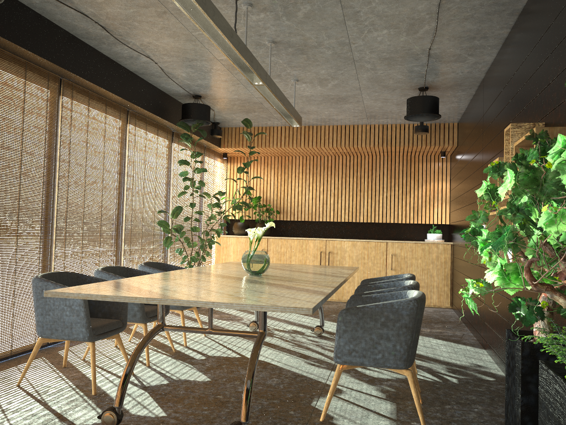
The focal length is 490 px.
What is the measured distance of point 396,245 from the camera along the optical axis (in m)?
9.75

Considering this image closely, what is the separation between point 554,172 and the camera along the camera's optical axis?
1.16 meters

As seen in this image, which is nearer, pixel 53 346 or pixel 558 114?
pixel 558 114

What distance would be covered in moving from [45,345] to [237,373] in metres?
2.37

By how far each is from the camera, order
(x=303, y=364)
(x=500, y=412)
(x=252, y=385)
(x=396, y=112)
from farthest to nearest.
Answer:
(x=396, y=112)
(x=303, y=364)
(x=500, y=412)
(x=252, y=385)

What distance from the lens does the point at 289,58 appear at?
19.7 ft

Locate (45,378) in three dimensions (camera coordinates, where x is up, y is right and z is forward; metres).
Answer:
(-1.48, -2.13, 4.39)

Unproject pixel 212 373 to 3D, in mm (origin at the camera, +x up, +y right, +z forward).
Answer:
(-1540, -676, 4700)

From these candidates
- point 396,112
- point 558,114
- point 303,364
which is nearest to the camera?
point 558,114

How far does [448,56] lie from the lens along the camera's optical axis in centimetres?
577

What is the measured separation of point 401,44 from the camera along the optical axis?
5.46 m

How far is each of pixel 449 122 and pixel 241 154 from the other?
439 cm

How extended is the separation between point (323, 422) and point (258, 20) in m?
3.77

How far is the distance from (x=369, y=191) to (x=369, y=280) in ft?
15.9

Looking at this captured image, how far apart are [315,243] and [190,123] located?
12.4 feet

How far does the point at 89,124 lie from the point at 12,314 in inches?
97.1

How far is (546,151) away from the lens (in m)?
1.83

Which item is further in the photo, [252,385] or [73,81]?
[73,81]

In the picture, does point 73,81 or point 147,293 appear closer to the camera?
point 147,293

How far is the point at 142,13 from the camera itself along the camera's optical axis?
4.86m

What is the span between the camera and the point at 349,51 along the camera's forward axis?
225 inches

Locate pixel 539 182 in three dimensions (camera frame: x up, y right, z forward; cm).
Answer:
(7, 61, 117)

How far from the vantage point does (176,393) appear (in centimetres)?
409
